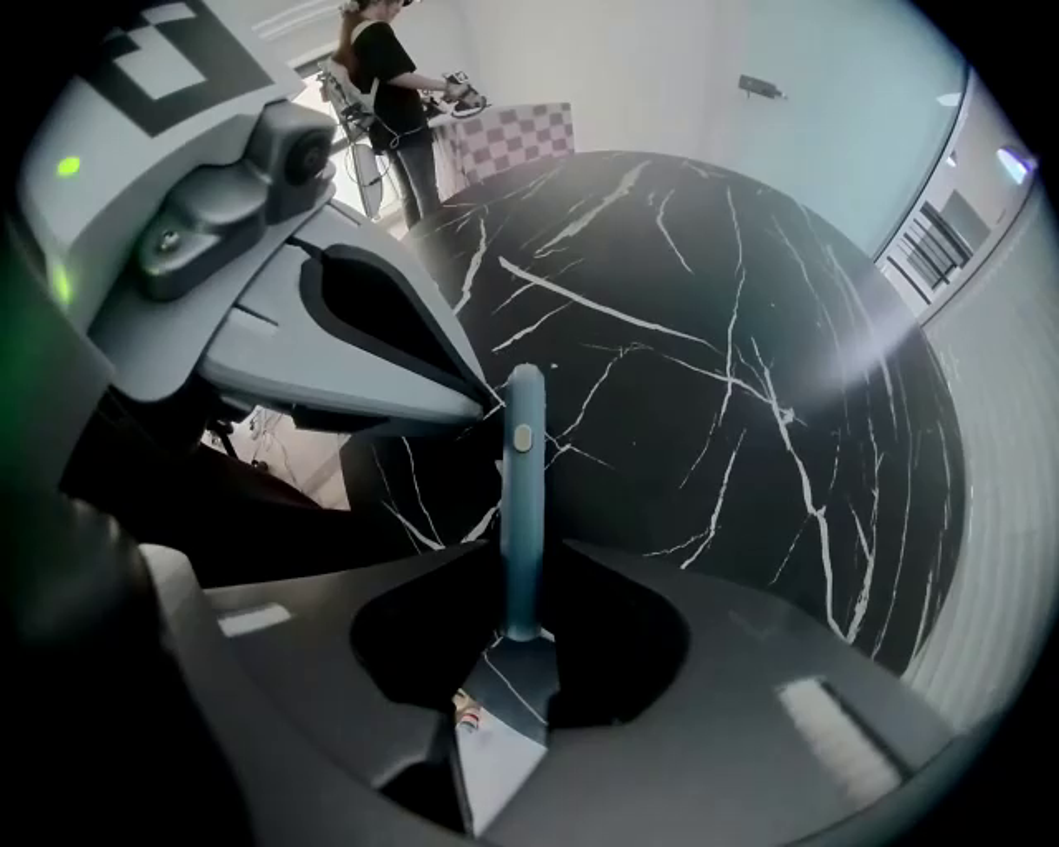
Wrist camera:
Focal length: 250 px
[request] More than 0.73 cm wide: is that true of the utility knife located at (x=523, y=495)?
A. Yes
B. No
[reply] A
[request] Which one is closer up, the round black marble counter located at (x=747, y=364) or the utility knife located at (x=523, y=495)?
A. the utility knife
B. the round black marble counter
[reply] A
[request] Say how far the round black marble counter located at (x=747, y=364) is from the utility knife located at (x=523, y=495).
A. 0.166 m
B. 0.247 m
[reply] A
